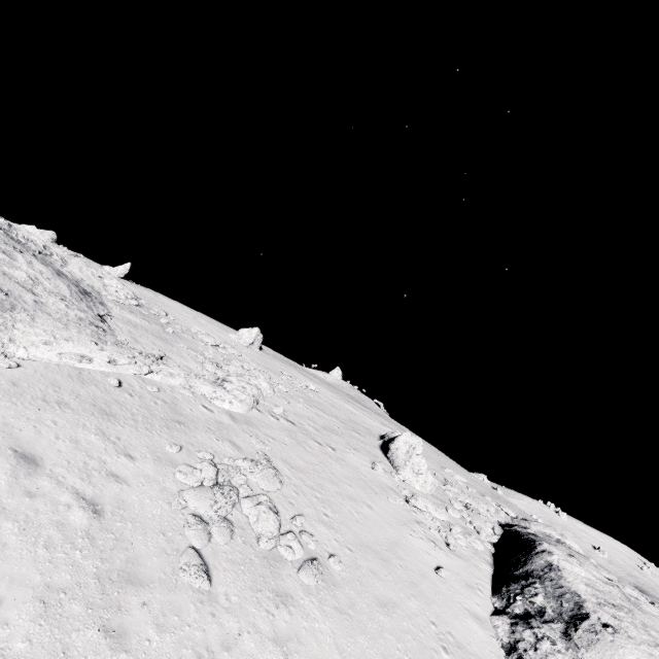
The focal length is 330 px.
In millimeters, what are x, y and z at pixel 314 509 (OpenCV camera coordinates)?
(-611, 7357, 13492)

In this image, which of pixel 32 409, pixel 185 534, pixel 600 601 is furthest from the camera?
pixel 600 601

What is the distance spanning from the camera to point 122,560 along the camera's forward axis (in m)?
7.77

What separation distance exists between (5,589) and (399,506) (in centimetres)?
1570

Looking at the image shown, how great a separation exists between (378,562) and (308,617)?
14.6 ft

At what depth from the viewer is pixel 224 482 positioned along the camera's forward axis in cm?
1191

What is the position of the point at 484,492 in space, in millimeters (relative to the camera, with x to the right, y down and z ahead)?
(13551, 14271, 28812)

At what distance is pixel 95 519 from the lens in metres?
8.30

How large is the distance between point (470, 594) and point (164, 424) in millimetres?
14479

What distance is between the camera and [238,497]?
11758 mm

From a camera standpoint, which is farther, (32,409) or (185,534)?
(32,409)

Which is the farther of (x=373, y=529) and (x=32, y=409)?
(x=373, y=529)

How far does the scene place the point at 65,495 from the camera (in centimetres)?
845

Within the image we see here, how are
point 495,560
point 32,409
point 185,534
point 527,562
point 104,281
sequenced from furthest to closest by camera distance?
point 104,281 → point 495,560 → point 527,562 → point 32,409 → point 185,534

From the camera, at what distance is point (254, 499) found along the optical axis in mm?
11688

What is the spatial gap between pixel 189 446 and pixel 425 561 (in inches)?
438

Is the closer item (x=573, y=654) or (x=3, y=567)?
(x=3, y=567)

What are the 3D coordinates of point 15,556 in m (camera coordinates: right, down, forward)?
(-6.42, 4.65, 6.75)

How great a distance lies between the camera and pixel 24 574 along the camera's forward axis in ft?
21.5

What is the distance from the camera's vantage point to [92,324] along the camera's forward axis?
18078 mm

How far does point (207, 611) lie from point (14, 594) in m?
3.80

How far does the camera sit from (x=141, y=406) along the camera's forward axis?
1384 cm

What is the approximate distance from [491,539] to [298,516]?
538 inches
